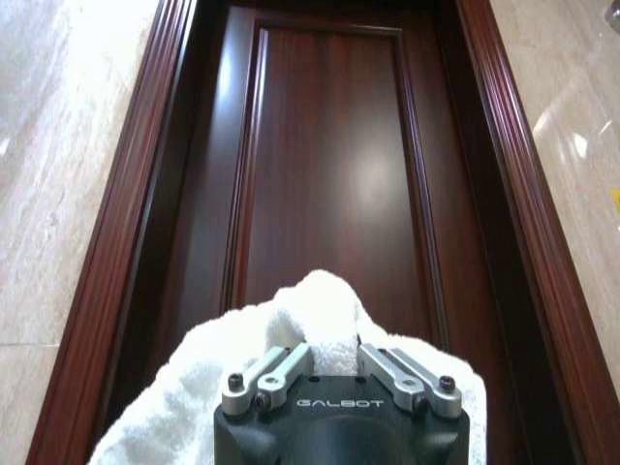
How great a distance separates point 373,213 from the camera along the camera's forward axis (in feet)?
2.284

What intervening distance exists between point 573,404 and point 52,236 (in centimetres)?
86.3

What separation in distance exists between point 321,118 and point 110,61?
47.7 centimetres

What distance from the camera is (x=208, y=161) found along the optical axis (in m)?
0.712

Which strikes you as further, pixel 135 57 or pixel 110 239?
pixel 135 57

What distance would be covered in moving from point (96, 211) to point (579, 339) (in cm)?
83.2

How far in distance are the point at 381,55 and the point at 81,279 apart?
2.640 feet

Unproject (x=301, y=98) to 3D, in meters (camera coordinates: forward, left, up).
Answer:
(0.806, 0.034, 0.262)

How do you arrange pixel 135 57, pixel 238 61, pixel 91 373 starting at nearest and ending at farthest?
1. pixel 91 373
2. pixel 135 57
3. pixel 238 61

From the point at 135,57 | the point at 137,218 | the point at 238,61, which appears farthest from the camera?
the point at 238,61

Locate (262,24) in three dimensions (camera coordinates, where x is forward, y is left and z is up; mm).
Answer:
(886, 150, 444)

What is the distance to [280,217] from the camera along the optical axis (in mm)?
674

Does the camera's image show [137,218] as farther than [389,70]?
No

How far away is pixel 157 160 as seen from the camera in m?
0.567

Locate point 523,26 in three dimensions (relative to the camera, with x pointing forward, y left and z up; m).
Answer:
(0.813, -0.541, 0.405)

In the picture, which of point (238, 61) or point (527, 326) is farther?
point (238, 61)

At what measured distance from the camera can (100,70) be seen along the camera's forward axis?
0.669 m

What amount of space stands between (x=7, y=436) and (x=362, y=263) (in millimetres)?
579

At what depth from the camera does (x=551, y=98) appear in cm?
72.9

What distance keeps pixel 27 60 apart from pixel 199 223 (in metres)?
0.446

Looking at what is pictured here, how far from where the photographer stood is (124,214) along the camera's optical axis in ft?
1.706

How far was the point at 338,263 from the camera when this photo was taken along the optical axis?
64.6cm

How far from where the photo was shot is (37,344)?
0.461 metres
